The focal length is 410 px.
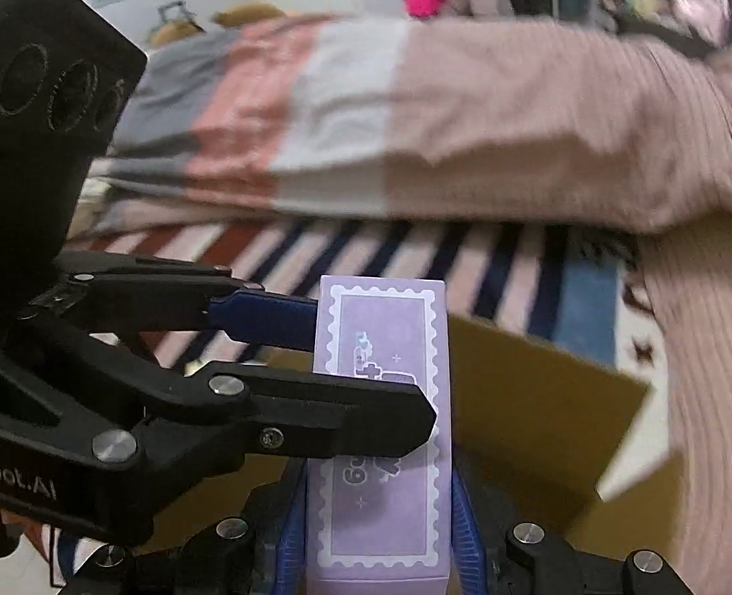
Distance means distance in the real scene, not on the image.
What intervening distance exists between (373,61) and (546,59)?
0.771ft

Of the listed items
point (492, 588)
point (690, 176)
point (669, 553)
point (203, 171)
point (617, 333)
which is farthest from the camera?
point (203, 171)

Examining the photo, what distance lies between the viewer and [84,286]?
0.355 feet

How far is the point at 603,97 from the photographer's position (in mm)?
358

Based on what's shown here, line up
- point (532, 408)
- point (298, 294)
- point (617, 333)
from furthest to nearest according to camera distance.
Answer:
point (298, 294) → point (617, 333) → point (532, 408)

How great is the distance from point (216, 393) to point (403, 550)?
0.057 m

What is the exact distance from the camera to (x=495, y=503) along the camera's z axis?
8.3cm

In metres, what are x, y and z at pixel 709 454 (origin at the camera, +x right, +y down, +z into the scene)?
(0.260, 0.108, 0.212)

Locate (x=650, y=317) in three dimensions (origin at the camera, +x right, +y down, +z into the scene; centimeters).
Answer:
(31.1, 1.2, 37.6)

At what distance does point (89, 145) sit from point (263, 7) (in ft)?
2.532

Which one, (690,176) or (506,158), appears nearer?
(690,176)

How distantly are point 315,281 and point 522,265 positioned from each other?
24.7 cm

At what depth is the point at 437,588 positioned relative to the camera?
0.262 feet

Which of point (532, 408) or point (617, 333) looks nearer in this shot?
point (532, 408)

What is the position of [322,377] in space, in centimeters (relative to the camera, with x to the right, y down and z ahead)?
(-1.0, 1.7, 8.8)

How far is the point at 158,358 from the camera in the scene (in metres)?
0.425

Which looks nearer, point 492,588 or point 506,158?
point 492,588

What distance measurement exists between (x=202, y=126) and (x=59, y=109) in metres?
0.562

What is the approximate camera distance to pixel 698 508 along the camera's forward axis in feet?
0.628

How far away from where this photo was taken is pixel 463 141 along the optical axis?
1.423 feet

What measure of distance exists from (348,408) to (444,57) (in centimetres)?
54.6

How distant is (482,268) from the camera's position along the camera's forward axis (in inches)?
18.54

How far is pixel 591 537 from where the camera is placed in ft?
0.494
